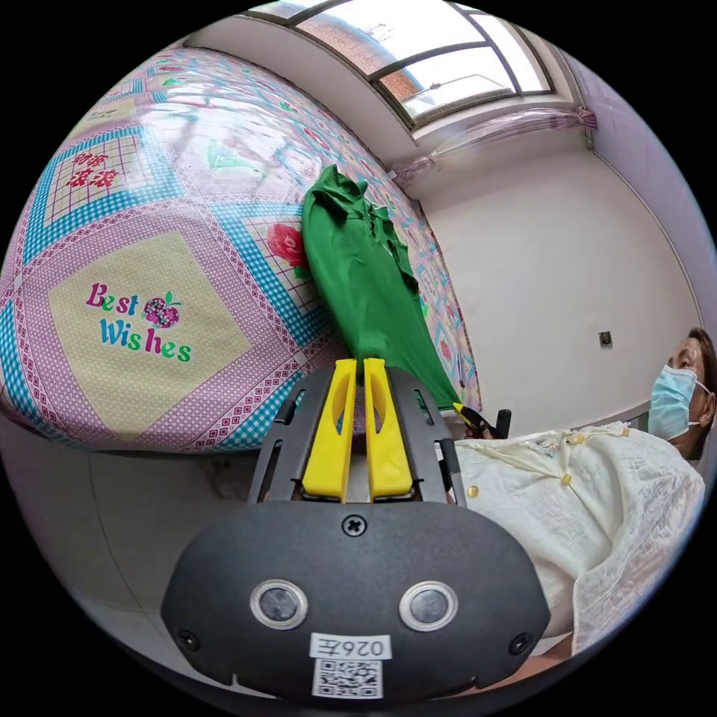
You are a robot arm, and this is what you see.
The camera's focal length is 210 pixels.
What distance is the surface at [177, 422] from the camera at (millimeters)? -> The depth is 135 millimeters.
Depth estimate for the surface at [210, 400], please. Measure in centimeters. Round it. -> Around 17 centimeters.
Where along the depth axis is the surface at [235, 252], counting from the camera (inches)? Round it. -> It's about 8 inches away.
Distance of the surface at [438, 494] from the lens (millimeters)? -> Close to 59 millimeters.
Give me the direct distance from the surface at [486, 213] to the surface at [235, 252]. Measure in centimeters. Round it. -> roughly 201 centimeters
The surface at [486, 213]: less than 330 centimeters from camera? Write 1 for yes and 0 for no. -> 1
